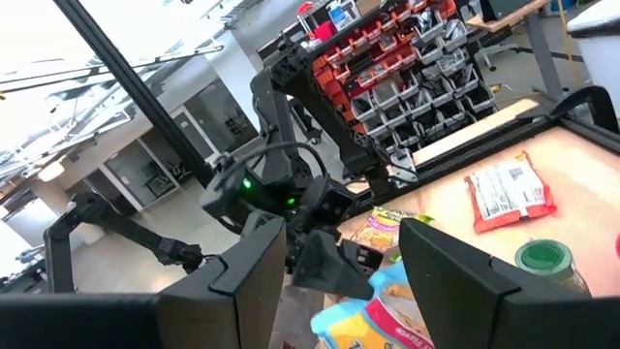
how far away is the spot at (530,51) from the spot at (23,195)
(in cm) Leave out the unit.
690.1
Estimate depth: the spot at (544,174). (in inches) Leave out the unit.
20.6
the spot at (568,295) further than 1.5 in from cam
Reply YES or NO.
YES.
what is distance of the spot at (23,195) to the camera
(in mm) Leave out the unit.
4622
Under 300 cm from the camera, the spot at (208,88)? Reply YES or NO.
NO.
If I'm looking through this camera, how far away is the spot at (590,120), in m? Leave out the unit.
0.585
